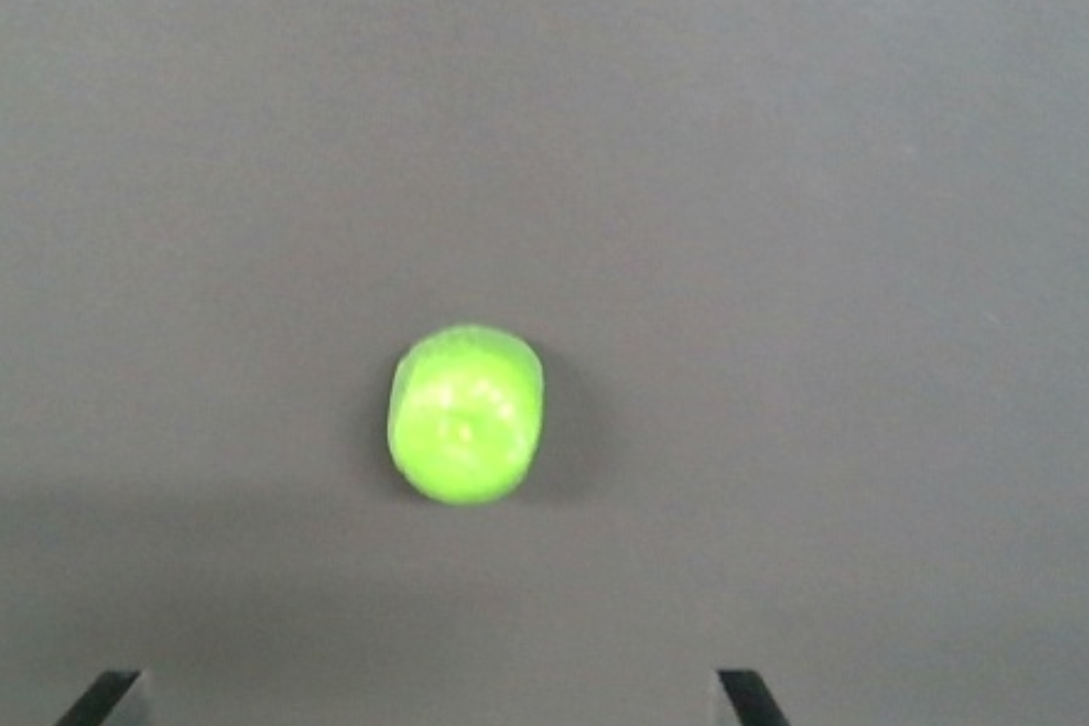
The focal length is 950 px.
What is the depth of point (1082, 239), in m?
0.422
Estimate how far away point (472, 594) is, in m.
0.465
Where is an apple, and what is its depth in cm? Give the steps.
Pixel: (469, 415)
Edge pixels: (388, 414), (543, 414)
Apparent span = 543 - 388 = 155 px
Physical span: about 6.5 cm
Distance from the camera = focal length * physical span / apparent span = 950 * 6.5 / 155 = 39.8 cm
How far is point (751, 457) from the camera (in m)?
0.447
